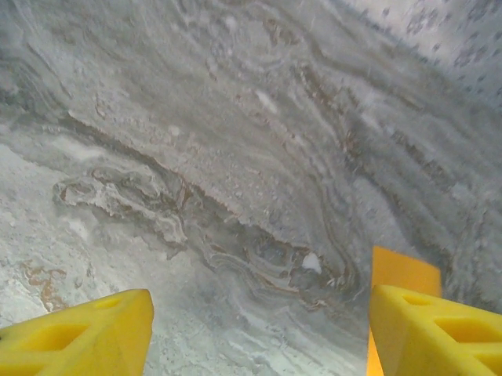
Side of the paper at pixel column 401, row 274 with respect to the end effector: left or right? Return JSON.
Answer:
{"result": "right"}
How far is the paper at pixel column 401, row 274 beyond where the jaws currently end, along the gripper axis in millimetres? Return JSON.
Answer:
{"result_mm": 197}
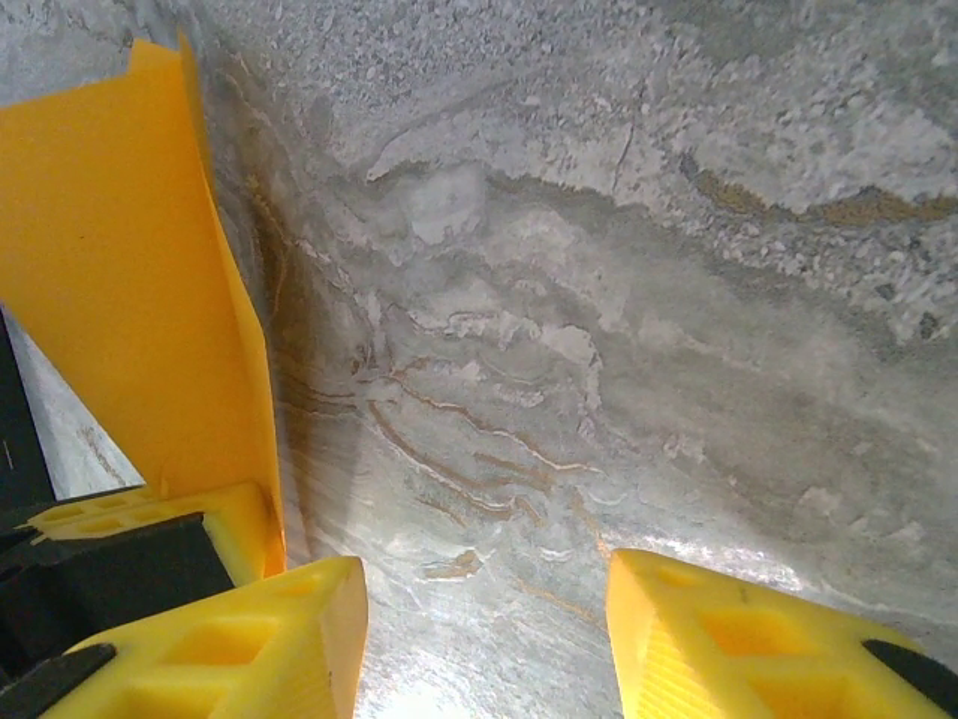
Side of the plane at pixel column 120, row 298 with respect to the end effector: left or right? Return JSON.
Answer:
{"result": "left"}
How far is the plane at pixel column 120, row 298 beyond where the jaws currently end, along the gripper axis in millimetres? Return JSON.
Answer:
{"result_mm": 94}
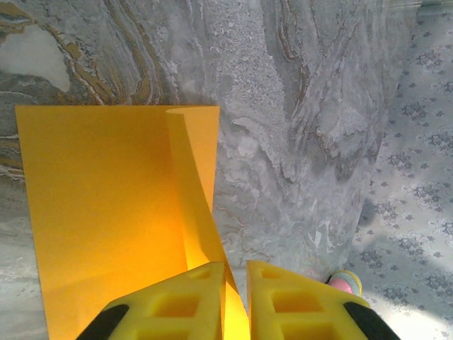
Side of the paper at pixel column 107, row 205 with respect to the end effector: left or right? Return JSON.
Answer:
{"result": "left"}
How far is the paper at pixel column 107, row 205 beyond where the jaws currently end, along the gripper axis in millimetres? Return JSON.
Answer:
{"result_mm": 32}
